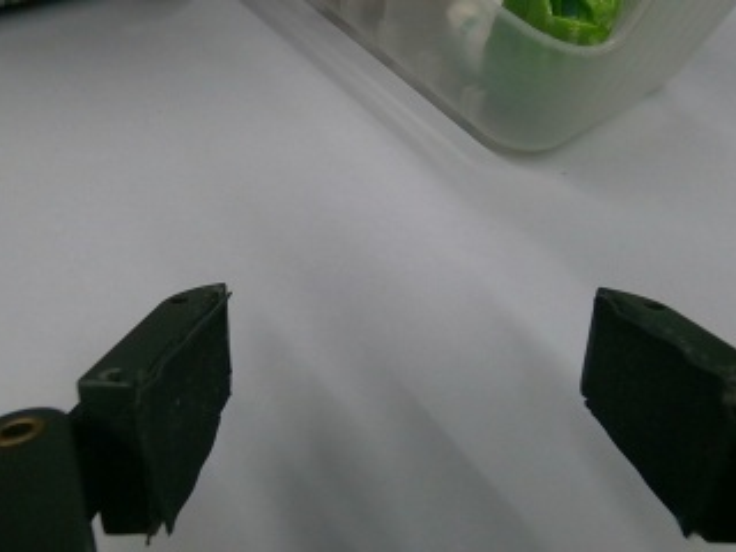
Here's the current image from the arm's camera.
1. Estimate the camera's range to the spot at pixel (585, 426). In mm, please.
138 millimeters from the camera.
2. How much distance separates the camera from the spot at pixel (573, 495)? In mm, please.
I'd say 127 millimeters.
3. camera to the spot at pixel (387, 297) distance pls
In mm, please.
153 millimeters.
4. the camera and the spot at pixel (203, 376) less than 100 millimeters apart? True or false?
True
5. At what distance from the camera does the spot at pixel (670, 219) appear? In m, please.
0.19 meters or so.
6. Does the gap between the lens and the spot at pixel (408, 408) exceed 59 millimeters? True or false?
True
